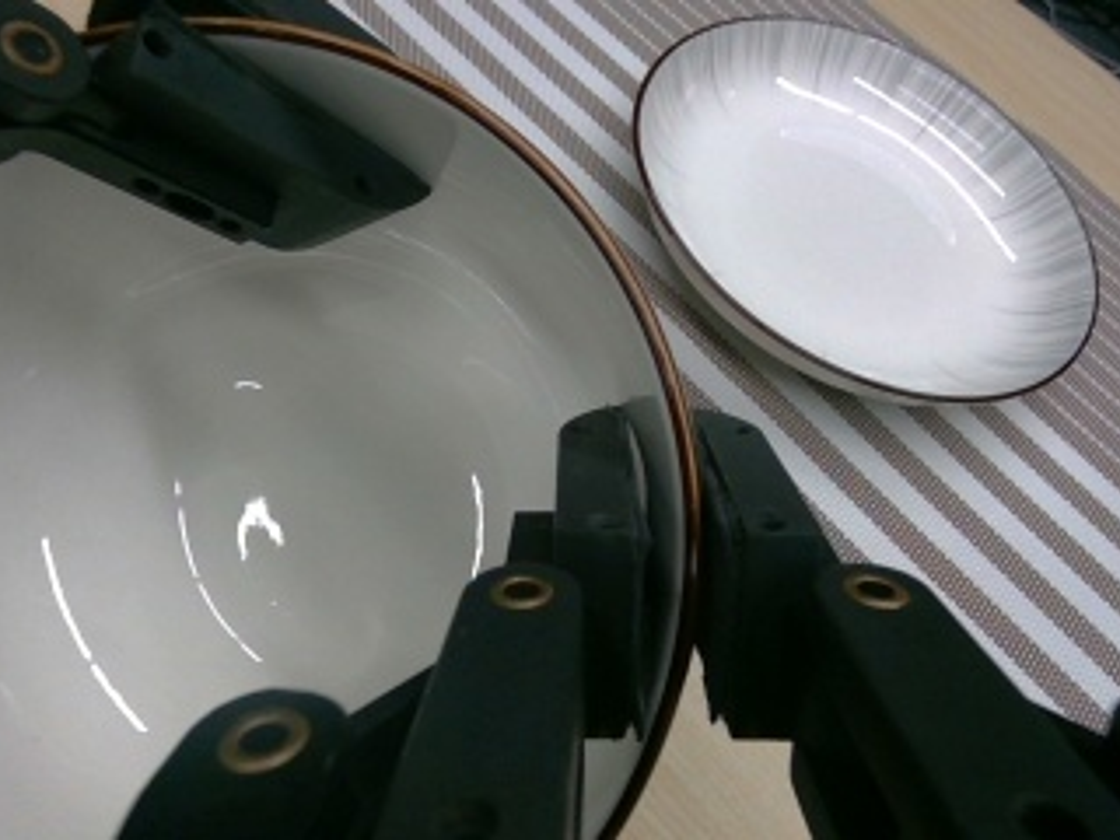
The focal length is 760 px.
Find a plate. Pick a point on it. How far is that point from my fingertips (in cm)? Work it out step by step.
Where the fingertips would meet: pixel (646, 464), depth ≈ 11.2 cm
Plate: pixel (869, 201), depth ≈ 30.7 cm
Forward = object depth - fingertip depth = 30.7 - 11.2 = 19.5 cm
Right of the fingertips ≈ 10.6 cm
Down from the fingertips ≈ -9.5 cm
Total distance = √(forward² + right² + down²) = √(19.5² + 10.6² + (-9.5)²) = 24.1 cm
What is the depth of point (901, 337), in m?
0.28
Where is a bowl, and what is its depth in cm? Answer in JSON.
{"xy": [197, 456], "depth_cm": 13.8}
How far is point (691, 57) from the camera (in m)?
0.29
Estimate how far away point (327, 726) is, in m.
0.05
